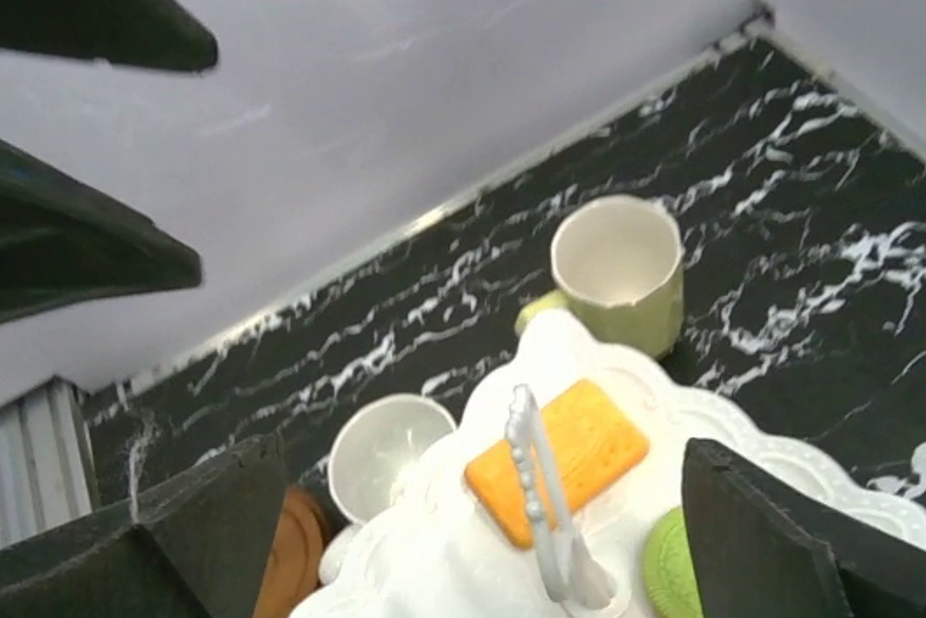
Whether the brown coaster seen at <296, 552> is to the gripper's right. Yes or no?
no
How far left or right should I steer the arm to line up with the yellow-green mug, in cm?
The arm's lateral step to align the jaws with the yellow-green mug is 7.9 cm to the right.
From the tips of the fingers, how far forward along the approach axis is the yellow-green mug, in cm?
The gripper's remaining advance to be level with the yellow-green mug is 30.8 cm.
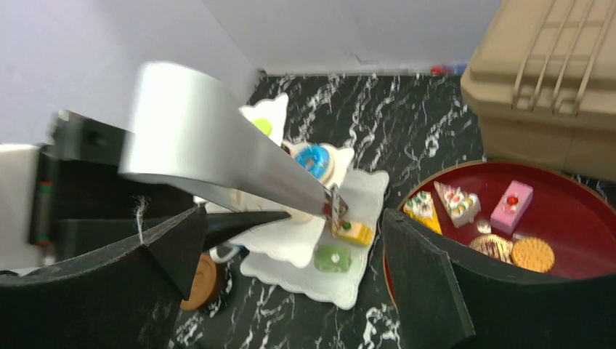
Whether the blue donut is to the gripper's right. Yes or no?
yes
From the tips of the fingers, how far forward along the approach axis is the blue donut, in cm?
The gripper's remaining advance to be level with the blue donut is 25.2 cm.
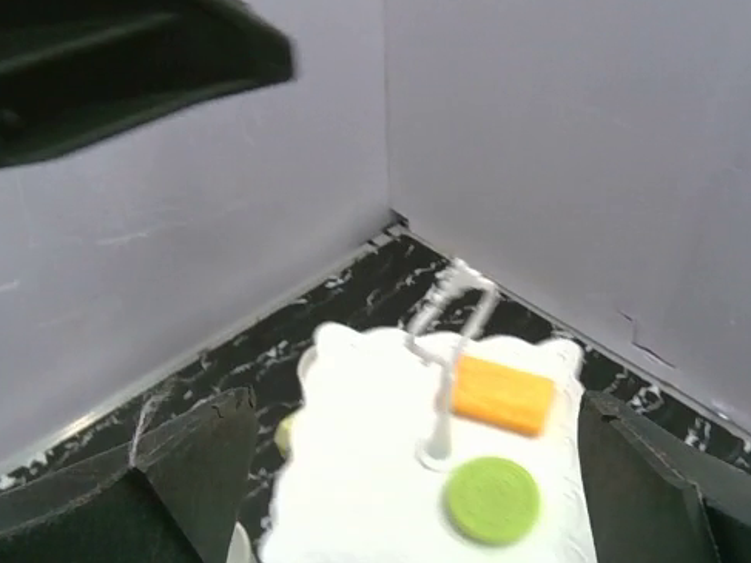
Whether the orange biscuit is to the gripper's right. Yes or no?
yes
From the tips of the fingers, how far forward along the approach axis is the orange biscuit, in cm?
The gripper's remaining advance to be level with the orange biscuit is 11.4 cm.
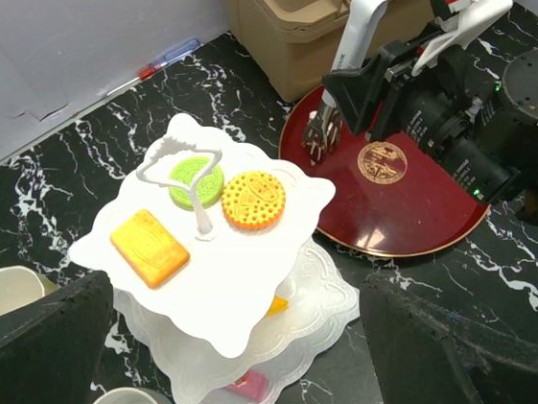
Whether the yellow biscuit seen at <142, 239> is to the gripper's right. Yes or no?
no
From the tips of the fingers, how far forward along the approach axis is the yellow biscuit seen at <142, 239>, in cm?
The gripper's remaining advance to be level with the yellow biscuit seen at <142, 239> is 10.6 cm.
